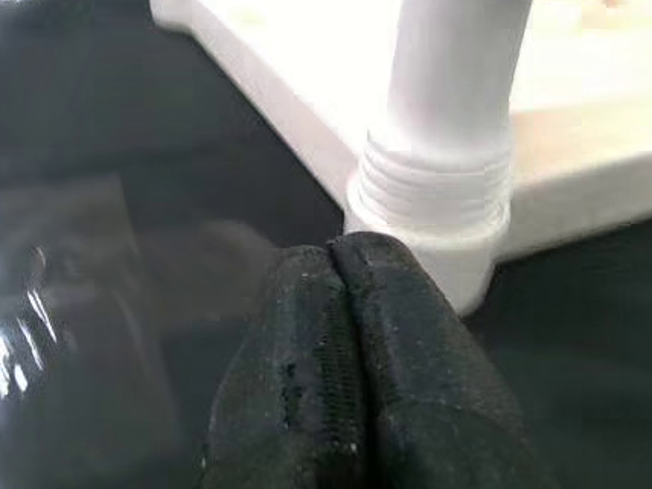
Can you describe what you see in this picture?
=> Your dark gripper fingers are held together in front of a white, post-like part with a ringed base, next to a pale flat-edged piece on a dark surface, with some clear shiny material at the left.
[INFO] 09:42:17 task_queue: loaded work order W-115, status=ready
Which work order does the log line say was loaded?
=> The log line says work order W-115 was loaded.
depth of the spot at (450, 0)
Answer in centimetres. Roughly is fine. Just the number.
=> 15
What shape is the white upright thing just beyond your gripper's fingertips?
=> It is roughly cylindrical, with a wider ringed section at its lower end.
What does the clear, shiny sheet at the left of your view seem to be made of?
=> Transparent plastic
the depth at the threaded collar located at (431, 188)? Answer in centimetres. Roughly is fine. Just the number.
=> 17
